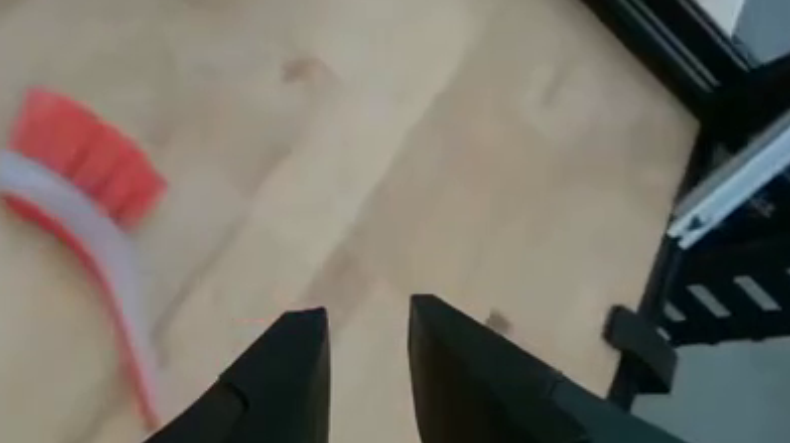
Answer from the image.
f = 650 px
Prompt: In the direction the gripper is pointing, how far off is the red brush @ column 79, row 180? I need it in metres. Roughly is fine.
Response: 0.16m

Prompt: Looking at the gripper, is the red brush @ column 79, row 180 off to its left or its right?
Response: left

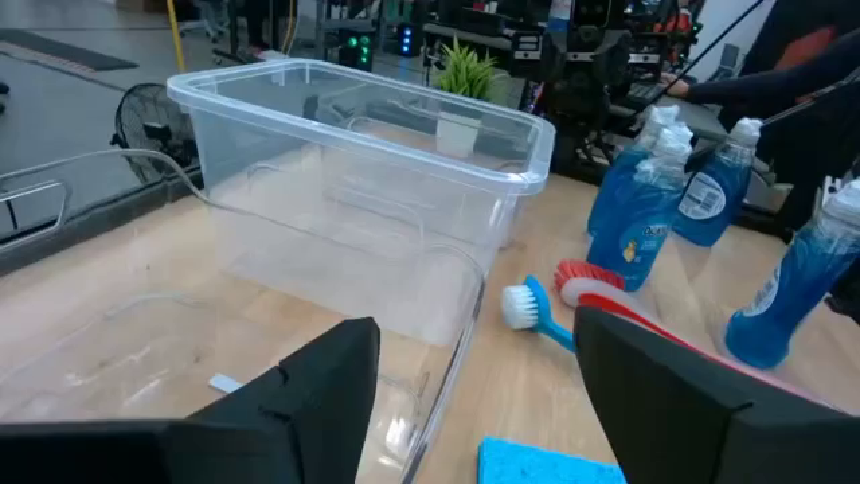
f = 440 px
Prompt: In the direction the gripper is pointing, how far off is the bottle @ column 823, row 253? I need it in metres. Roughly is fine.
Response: 0.21m

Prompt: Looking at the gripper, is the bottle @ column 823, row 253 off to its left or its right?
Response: right

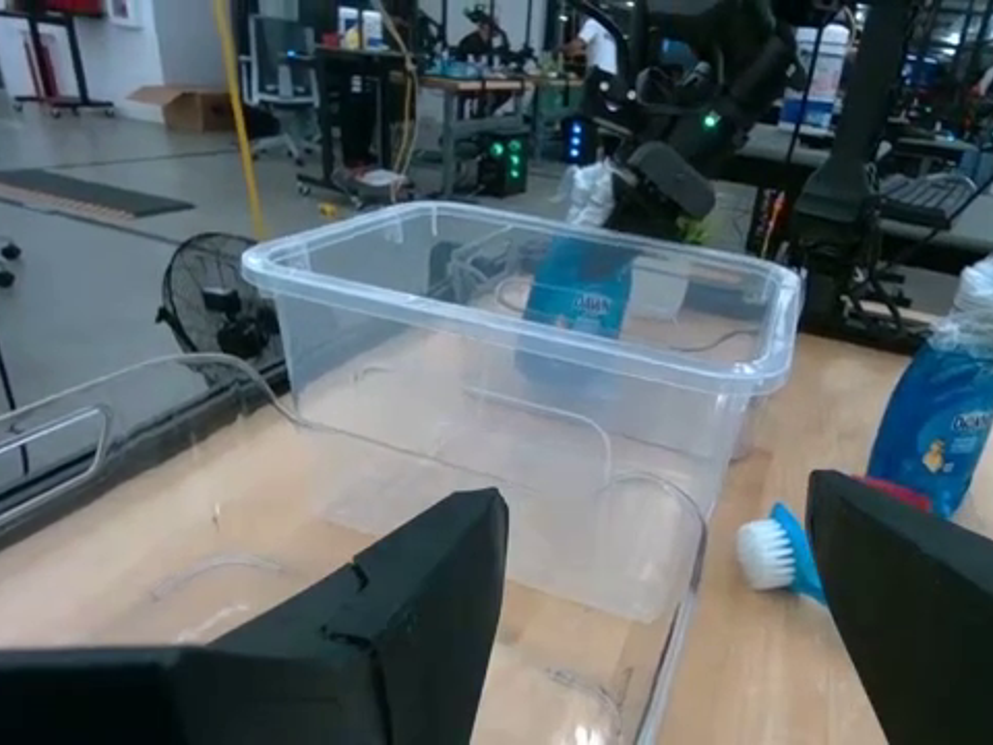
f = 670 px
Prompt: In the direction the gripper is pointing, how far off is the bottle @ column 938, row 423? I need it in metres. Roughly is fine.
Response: 0.28m

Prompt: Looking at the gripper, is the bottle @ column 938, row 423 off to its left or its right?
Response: right

